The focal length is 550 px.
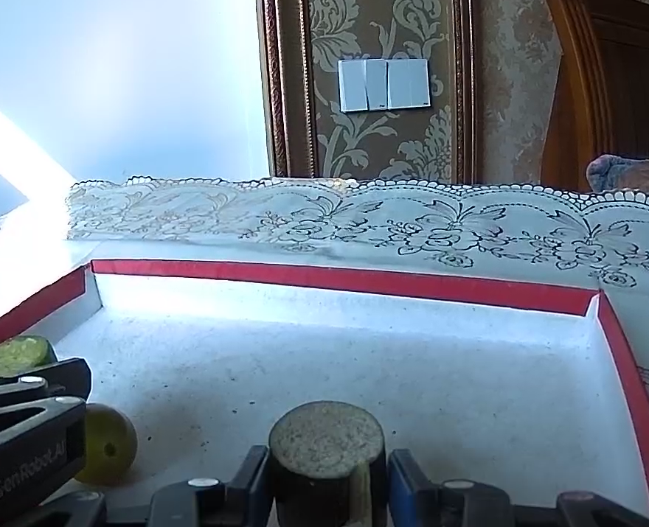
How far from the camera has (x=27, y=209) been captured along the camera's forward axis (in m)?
0.651

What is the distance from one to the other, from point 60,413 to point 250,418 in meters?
0.124

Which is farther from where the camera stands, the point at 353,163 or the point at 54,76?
the point at 353,163

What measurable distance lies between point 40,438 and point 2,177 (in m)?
0.838

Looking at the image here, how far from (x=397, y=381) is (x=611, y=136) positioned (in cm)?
103.7

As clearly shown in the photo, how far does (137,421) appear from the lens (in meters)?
0.238

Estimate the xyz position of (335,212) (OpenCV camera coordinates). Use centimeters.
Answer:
(1.0, -4.9, 52.7)

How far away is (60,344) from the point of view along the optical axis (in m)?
0.308

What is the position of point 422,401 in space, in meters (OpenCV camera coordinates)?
(0.044, 0.061, 0.239)

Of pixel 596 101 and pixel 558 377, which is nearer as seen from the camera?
pixel 558 377

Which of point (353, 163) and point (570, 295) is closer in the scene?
point (570, 295)

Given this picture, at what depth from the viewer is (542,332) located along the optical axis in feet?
0.893

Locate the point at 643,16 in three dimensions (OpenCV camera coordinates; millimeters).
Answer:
(792, -649, 1118)

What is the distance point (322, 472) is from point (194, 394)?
14.9cm

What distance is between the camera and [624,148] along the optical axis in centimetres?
107.1

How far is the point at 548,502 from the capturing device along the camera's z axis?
177 mm

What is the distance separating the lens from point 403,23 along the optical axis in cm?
89.7

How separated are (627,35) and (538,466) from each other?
1.251m

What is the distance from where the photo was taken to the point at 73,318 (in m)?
0.324

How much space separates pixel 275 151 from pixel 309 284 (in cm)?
59.8

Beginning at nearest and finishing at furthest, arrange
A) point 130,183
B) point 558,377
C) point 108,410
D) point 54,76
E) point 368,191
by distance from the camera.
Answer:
point 108,410 → point 558,377 → point 368,191 → point 130,183 → point 54,76

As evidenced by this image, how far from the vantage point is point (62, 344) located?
30.7cm

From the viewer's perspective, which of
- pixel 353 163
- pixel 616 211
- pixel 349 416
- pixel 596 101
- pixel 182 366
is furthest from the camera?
pixel 596 101
